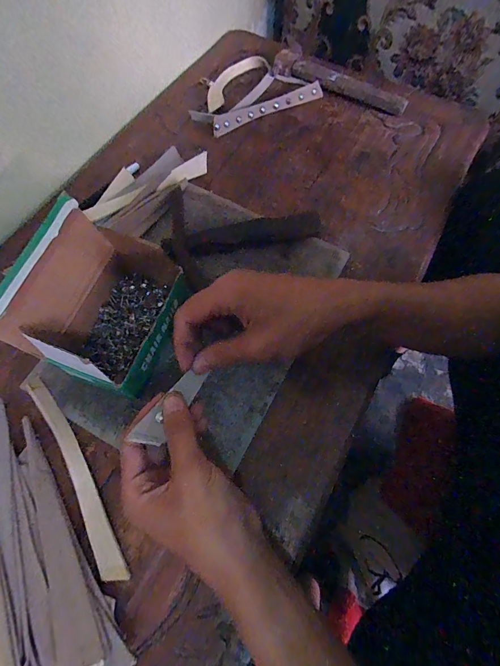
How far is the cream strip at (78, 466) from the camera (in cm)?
28.0
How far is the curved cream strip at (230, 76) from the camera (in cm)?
50.5
